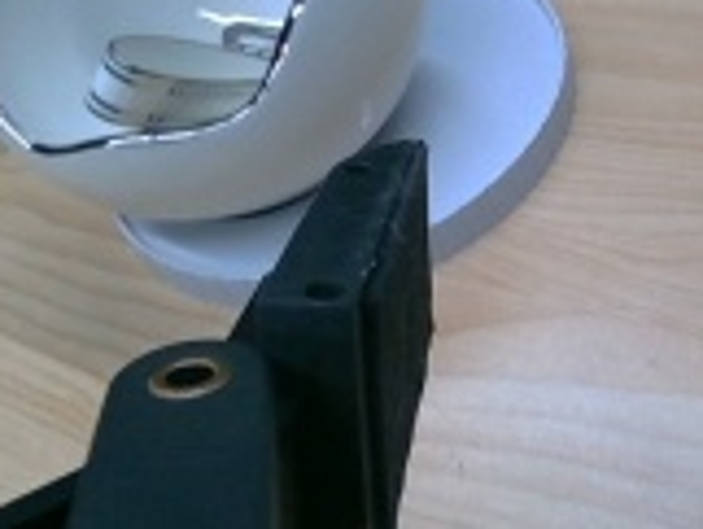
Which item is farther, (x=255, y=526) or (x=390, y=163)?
(x=390, y=163)

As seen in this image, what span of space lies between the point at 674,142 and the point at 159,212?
0.16 meters

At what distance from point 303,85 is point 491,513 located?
118mm

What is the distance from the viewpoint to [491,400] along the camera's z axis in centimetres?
25.3

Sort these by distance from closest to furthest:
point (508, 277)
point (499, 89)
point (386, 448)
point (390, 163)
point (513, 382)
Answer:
point (386, 448) < point (390, 163) < point (513, 382) < point (508, 277) < point (499, 89)

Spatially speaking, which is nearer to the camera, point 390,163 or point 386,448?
point 386,448

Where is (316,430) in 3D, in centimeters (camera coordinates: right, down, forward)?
(-0.2, 1.3, 7.9)

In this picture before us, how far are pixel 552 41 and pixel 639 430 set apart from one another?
147 mm

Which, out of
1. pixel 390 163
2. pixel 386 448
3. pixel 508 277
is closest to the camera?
pixel 386 448

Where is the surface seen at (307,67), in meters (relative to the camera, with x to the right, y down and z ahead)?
(-0.010, -0.051, 0.250)

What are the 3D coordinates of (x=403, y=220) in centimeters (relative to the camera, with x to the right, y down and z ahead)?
(0.5, -0.4, 9.2)

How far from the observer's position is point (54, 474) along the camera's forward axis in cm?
29.1

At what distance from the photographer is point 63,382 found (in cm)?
31.3

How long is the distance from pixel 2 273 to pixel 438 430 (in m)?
0.18

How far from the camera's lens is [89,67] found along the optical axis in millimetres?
329

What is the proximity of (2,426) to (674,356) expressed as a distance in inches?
7.85

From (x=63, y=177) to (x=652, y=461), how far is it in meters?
0.17

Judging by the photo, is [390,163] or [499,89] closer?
[390,163]

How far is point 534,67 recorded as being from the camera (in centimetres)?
31.1

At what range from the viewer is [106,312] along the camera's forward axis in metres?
0.33

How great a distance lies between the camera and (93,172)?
0.876 feet

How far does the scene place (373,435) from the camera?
0.08 m

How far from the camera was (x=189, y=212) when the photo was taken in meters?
0.28
